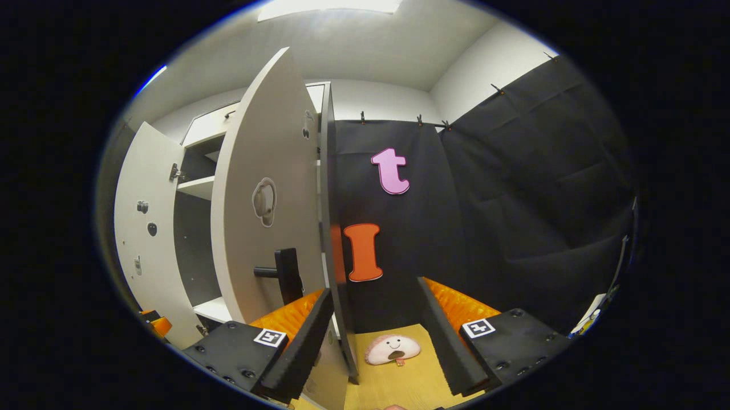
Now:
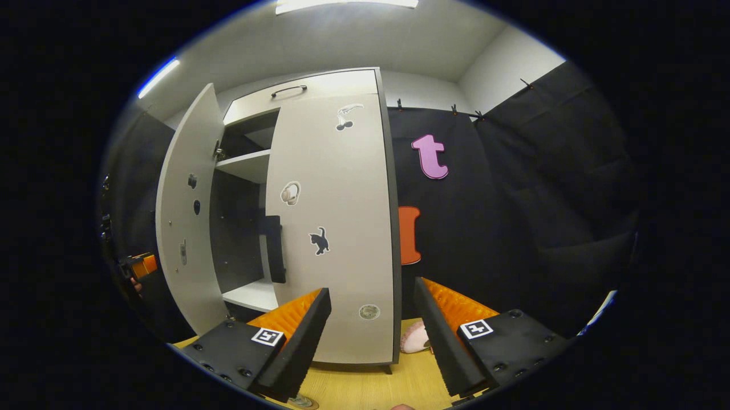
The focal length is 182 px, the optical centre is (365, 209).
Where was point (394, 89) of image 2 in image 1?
[363, 100]
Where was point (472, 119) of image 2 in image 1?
[438, 130]
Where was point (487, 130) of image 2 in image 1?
[453, 140]
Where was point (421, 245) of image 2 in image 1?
[381, 261]
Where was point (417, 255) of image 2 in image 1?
[378, 271]
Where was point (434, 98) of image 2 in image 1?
[403, 109]
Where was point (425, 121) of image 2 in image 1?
[387, 133]
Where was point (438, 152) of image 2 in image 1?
[399, 167]
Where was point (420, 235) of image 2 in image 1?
[380, 251]
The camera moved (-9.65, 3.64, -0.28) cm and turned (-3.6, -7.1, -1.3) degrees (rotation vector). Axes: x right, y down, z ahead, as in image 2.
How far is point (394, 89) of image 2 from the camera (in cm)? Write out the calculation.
In image 1: (363, 100)
Lens distortion: too large to triangulate
Depth by eye: about 138.8 cm
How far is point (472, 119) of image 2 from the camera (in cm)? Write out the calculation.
In image 1: (438, 130)
Lens distortion: too large to triangulate
Depth by eye: about 92.1 cm
